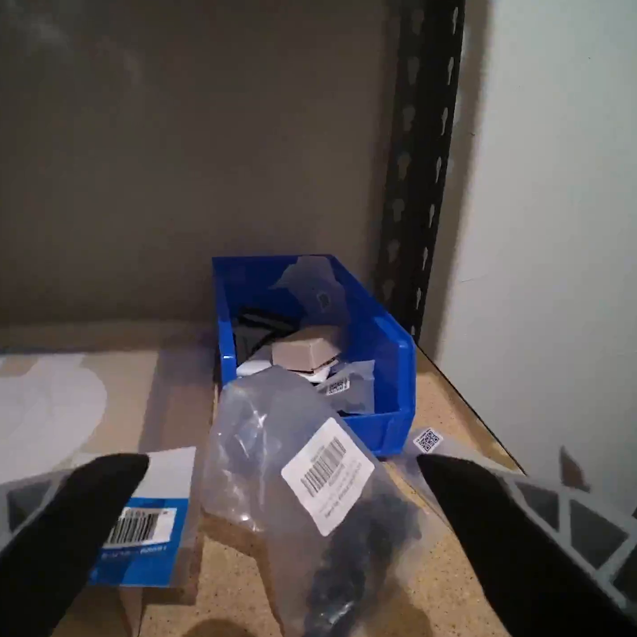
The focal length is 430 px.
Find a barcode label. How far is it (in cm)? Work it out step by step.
Position in the image: (329, 474)
Endpoints: (301, 449), (354, 502)
Size in pixels = √((354 − 301)² + (502 − 449)²) = 75 px
Real size ≈ 3.0 cm
Depth = focal length × real size / size in pixels = 430 × 3.0 / 75 = 17.2 cm
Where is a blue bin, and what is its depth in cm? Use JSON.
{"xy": [242, 280], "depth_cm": 36.9}
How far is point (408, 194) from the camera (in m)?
0.373
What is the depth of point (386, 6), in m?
0.313
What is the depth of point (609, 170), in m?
0.404
